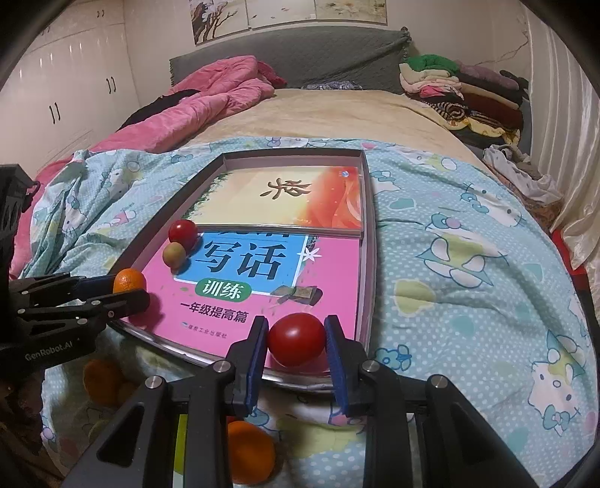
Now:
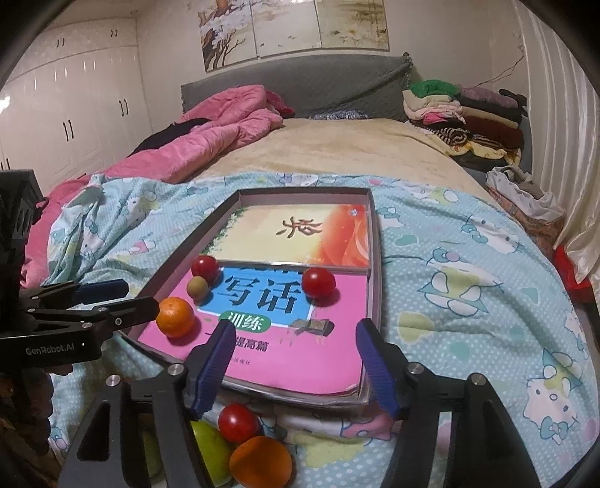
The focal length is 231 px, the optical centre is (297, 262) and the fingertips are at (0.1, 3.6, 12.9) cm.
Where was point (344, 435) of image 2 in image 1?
[333, 422]
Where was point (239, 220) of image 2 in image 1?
[222, 183]
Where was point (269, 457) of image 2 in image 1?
[249, 448]
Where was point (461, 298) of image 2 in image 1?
[464, 267]
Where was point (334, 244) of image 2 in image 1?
[323, 205]
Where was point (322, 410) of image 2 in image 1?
[307, 394]
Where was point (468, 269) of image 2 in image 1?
[470, 237]
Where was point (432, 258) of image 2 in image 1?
[431, 223]
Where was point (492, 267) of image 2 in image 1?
[495, 237]
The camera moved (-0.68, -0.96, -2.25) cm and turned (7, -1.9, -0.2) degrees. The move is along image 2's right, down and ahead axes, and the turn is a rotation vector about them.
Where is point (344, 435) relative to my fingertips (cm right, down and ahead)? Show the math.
In image 1: (333, 422)
Lens distortion: too large to triangulate
Depth by eye ≈ 11.3 cm
Right of the camera ≈ 2.9 cm
Down from the camera ≈ 10.9 cm
From the fingertips = (right, down, depth) - fingertips = (2.9, 10.9, 11.3) - (0.1, 3.6, 12.9) = (2.8, 7.3, -1.6) cm
If I closed now, would that point be between the fingertips? no
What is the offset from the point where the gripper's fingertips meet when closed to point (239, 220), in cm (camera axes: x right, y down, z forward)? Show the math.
In image 1: (222, 183)
Lens distortion: small
Without the rotation = (222, 183) rotated by (-7, 1.9, 0.2) degrees = (233, 214)
Shift in x = 233 - 239 = -6 px, too small to triangulate
Depth by eye ≈ 33.4 cm
Right of the camera ≈ -8.7 cm
Down from the camera ≈ -6.4 cm
From the fingertips = (right, down, depth) - fingertips = (-8.7, -6.4, 33.4) - (0.1, 3.6, 12.9) = (-8.8, -10.0, 20.5) cm
If I closed now, would that point be between the fingertips? no
